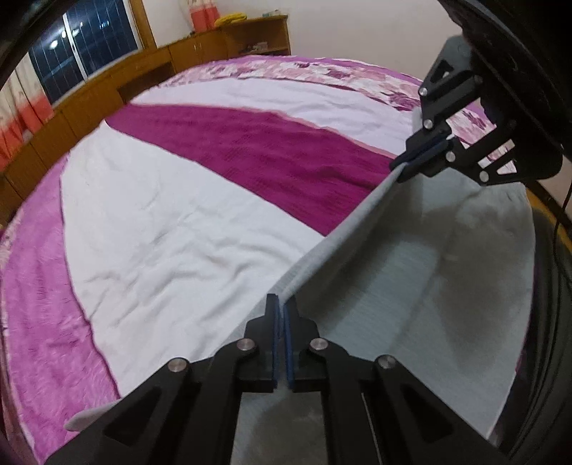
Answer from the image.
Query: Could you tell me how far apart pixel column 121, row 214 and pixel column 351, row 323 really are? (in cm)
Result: Roughly 35.7 cm.
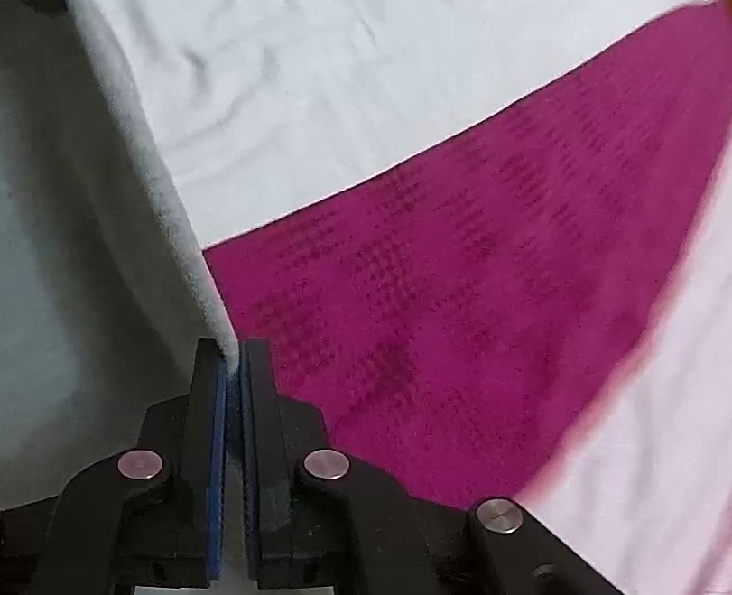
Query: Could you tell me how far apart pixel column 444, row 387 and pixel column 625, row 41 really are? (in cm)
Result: Roughly 41.7 cm.
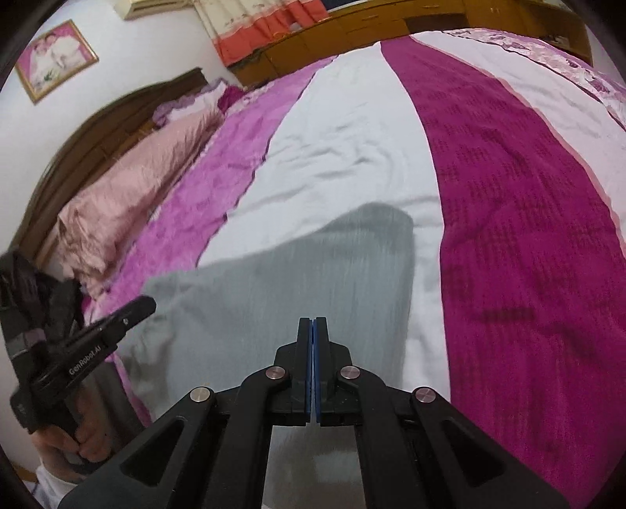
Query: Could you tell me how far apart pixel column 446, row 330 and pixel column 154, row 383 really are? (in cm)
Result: Roughly 26.8 cm.
